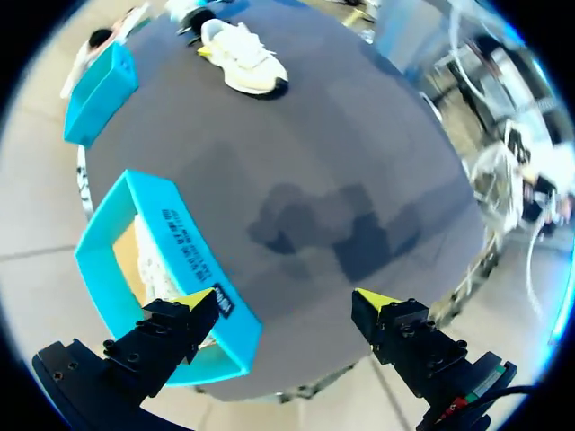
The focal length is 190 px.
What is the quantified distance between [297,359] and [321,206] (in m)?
0.357

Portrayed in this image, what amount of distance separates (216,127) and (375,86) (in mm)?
381

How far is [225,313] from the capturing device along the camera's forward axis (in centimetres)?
27.1

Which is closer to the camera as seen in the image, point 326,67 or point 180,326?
point 180,326

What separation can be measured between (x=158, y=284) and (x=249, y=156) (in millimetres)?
313

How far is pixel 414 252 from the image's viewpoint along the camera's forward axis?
0.347m

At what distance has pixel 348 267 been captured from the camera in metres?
0.351

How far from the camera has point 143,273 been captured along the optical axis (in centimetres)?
31.7

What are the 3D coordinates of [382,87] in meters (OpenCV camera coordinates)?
(0.233, -0.321, 0.333)

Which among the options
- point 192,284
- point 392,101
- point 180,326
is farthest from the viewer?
point 392,101

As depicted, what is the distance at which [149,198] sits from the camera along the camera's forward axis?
24.6 cm

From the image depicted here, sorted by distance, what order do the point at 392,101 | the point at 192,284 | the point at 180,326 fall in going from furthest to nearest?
the point at 392,101 > the point at 192,284 > the point at 180,326

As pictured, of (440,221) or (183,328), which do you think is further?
(440,221)

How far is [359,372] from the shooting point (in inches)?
36.82

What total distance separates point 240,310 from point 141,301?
0.977ft

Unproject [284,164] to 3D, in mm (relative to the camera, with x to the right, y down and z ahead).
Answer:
(-3, -104, 347)

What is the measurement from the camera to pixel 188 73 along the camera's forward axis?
0.345 meters

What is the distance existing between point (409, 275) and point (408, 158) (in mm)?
260

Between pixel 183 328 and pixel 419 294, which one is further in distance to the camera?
pixel 419 294

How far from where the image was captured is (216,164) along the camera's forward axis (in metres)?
0.350

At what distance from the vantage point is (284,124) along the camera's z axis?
1.131 feet

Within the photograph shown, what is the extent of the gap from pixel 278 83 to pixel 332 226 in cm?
29.6

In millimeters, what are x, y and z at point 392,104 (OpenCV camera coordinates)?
(249, -271, 334)
